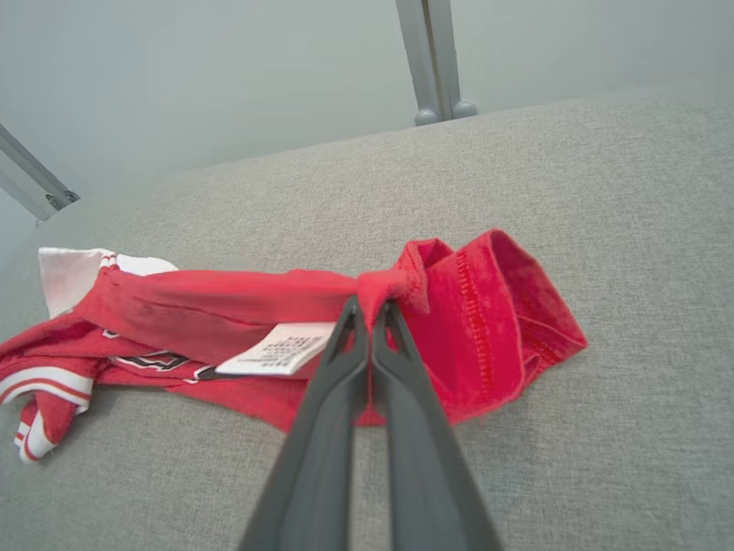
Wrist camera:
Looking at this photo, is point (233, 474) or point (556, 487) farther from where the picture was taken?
point (233, 474)
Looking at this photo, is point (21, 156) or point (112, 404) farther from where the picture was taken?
point (21, 156)
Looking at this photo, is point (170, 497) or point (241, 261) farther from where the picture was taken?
point (241, 261)
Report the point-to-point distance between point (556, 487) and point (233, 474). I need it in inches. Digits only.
6.6
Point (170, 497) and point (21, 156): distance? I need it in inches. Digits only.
43.2
